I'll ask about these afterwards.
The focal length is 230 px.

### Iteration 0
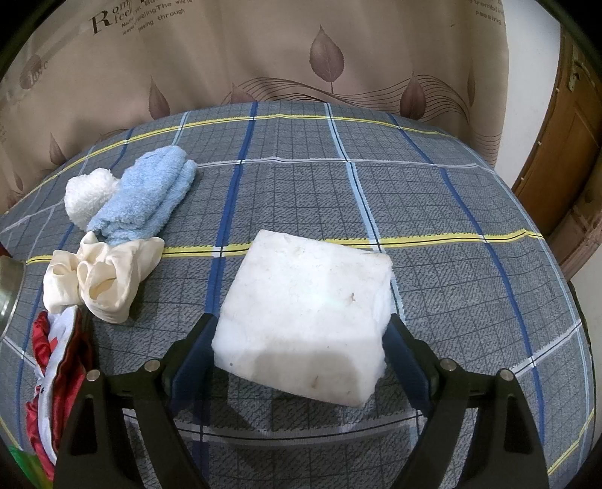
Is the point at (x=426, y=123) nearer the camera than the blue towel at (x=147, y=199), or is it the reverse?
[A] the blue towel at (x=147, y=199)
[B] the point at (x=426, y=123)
[A] the blue towel at (x=147, y=199)

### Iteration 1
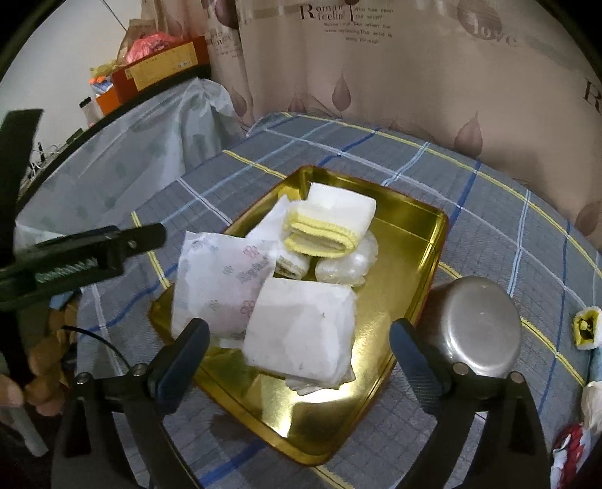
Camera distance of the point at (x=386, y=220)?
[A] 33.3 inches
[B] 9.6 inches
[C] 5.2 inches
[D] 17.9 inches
[B] 9.6 inches
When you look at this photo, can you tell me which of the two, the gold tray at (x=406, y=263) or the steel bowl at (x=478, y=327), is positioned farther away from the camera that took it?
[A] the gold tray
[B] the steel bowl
[A] the gold tray
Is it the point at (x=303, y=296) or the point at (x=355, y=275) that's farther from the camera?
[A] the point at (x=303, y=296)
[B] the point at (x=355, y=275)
[B] the point at (x=355, y=275)
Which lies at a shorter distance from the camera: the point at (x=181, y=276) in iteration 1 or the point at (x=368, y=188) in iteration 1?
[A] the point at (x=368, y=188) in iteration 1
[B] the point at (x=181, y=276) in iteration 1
[B] the point at (x=181, y=276) in iteration 1
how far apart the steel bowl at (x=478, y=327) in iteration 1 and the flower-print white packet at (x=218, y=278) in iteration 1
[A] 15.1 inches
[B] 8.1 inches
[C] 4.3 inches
[B] 8.1 inches
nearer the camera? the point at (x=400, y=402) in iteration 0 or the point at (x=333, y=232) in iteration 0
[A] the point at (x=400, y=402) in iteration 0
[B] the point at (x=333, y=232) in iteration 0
[A] the point at (x=400, y=402) in iteration 0
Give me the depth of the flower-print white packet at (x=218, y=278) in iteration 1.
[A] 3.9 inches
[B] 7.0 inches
[B] 7.0 inches
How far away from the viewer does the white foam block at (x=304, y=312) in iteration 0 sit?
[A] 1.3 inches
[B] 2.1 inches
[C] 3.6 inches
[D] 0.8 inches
[C] 3.6 inches
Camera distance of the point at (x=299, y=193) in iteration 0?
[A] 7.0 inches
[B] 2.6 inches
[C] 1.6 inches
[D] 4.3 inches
[A] 7.0 inches
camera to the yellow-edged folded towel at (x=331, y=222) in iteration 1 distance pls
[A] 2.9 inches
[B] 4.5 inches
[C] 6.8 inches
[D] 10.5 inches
[C] 6.8 inches
